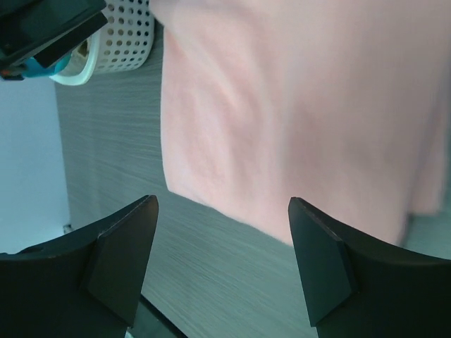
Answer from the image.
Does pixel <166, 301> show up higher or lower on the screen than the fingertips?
In the picture, pixel <166, 301> appears lower than the fingertips.

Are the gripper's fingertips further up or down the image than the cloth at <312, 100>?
The gripper's fingertips are further down in the image.

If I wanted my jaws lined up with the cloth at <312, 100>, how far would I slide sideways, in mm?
That's 62 millimeters right.

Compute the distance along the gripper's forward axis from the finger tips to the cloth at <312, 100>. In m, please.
About 0.077 meters, forward only.

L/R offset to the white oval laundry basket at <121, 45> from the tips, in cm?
11.3 centimeters left, roughly.

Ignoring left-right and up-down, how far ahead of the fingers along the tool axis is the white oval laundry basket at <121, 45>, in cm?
21.3 centimeters from the fingertips.

